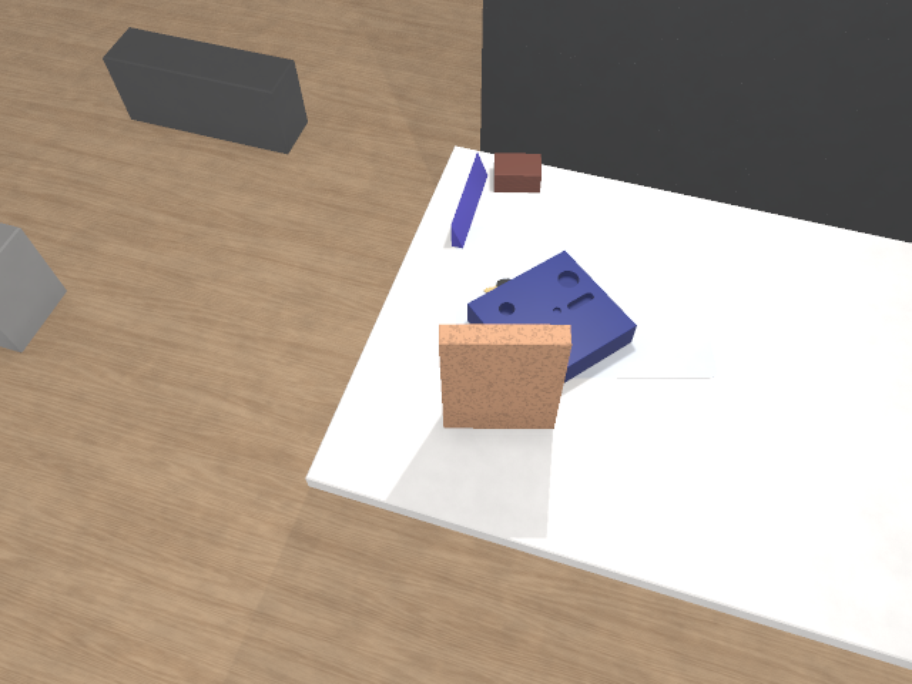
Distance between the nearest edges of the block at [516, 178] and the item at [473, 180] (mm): 9
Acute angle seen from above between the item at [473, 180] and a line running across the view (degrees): 75
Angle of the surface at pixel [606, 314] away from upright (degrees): 90
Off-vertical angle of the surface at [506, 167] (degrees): 89
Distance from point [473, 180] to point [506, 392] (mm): 422
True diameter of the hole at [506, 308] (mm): 22
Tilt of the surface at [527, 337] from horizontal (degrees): 2
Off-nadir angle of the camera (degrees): 33
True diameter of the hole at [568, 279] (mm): 30
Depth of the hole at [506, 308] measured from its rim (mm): 18
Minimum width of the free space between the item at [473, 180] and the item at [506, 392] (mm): 277
